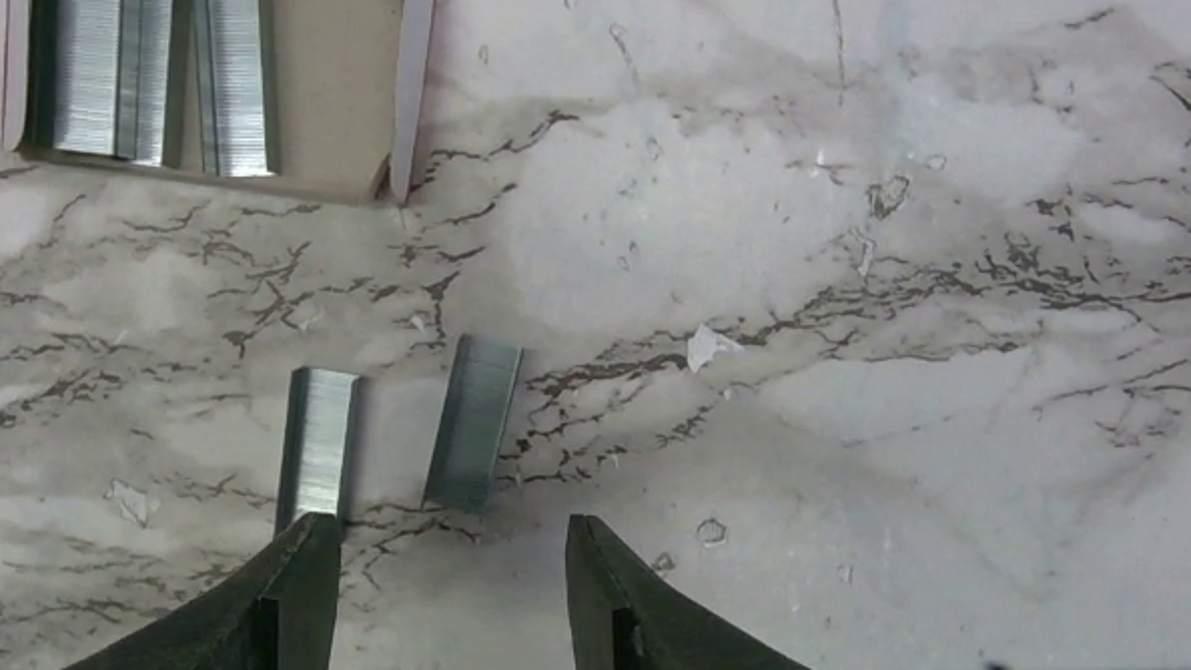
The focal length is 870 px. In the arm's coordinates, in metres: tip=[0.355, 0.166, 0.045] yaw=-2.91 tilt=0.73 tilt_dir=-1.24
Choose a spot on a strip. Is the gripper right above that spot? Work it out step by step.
Strip: pixel (490, 360)
Spot straight below the gripper: (473, 496)
Offset right in the picture ≈ 0.004 m
Offset up in the picture ≈ 0.028 m
Picture right, in the arm's axes = (cos(yaw), sin(yaw)) = (cos(-2.91), sin(-2.91)) = (-0.973, -0.230)
Picture up, in the arm's axes = (-sin(yaw), cos(yaw)) = (0.230, -0.973)
Move = offset right × picture right + offset up × picture up = 0.004 × (-0.973, -0.230) + 0.028 × (0.230, -0.973) = (0.003, -0.028) m
Goal = tip + move = (0.355, 0.166) + (0.003, -0.028) = (0.358, 0.138) m
Length of the move = √(0.003² + (-0.028)²) = 0.028 m
Lined up (within 0.02 m)? 0.028 ≥ 0.02, so no
